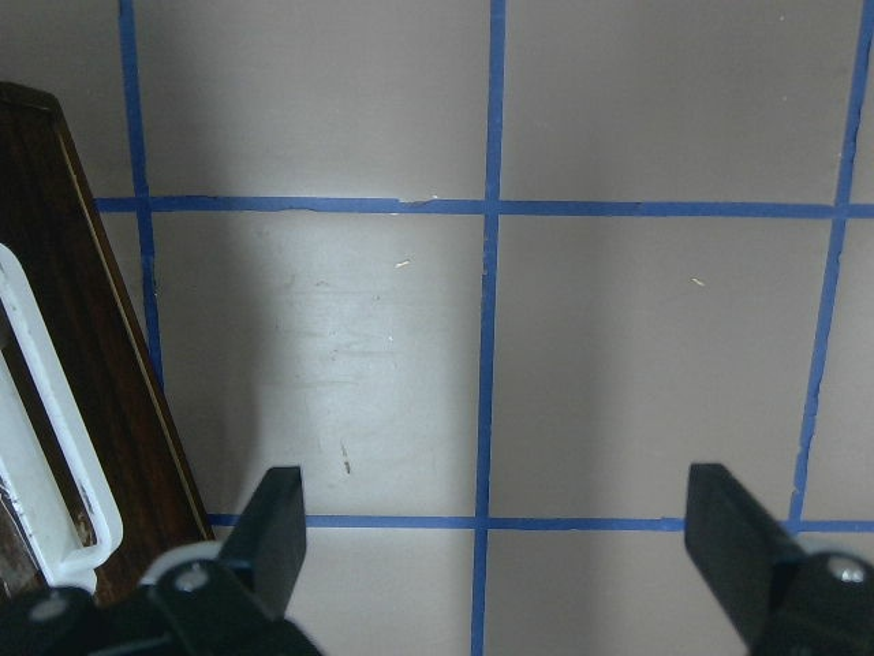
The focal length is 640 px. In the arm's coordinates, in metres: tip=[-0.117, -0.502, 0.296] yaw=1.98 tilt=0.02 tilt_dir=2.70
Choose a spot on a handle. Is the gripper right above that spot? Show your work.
Handle: pixel (55, 422)
Where the gripper would land: (467, 301)
Offset right in the image ≈ -0.194 m
Offset up in the image ≈ -0.028 m
Image right, in the arm's axes = (cos(yaw), sin(yaw)) = (cos(1.98), sin(1.98)) = (-0.398, 0.917)
Image up, in the arm's axes = (-sin(yaw), cos(yaw)) = (-0.917, -0.398)
Move = offset right × image right + offset up × image up = -0.194 × (-0.398, 0.917) + (-0.028) × (-0.917, -0.398) = (0.103, -0.167) m
New position = tip + move = (-0.117, -0.502) + (0.103, -0.167) = (-0.014, -0.669) m
Length of the move = √(0.103² + (-0.167)²) = 0.196 m
Lined up (within 0.02 m)? 0.196 ≥ 0.02, so no
